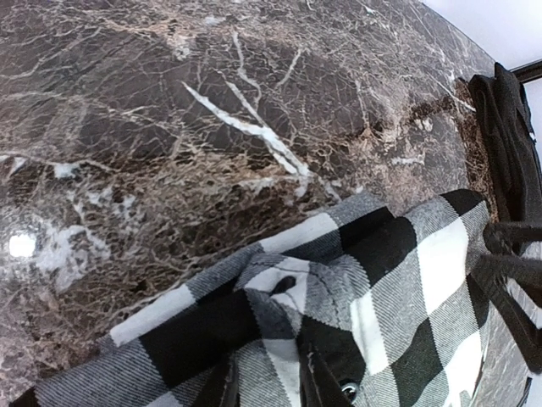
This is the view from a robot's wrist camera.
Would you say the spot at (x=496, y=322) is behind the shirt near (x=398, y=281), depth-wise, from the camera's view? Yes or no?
yes
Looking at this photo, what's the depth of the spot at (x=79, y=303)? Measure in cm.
approximately 10.0 centimetres
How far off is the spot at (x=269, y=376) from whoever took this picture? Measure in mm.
approximately 93 millimetres
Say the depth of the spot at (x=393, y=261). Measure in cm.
approximately 11.6 centimetres
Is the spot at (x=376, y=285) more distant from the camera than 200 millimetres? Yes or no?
no
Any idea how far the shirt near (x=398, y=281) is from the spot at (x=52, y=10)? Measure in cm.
approximately 21.6 centimetres
